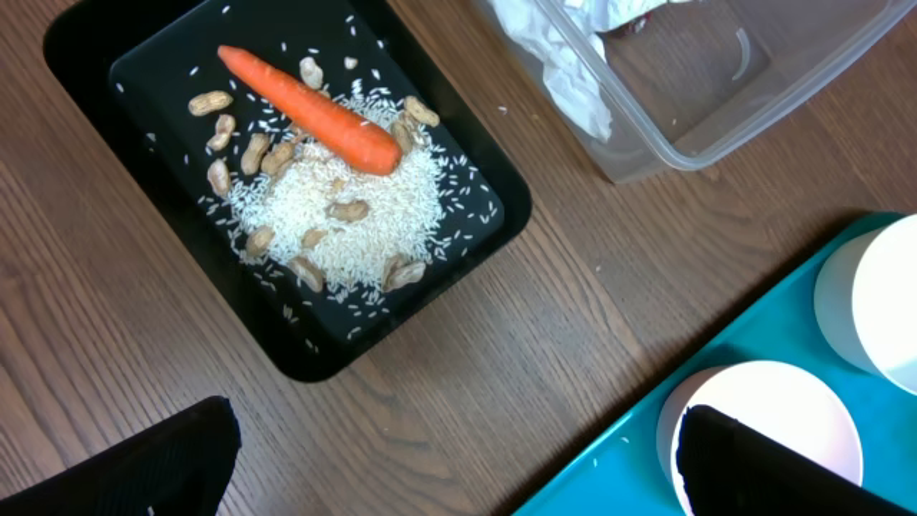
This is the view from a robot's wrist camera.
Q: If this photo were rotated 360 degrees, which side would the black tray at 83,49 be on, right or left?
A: left
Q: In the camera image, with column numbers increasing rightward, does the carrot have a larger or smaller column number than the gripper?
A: smaller
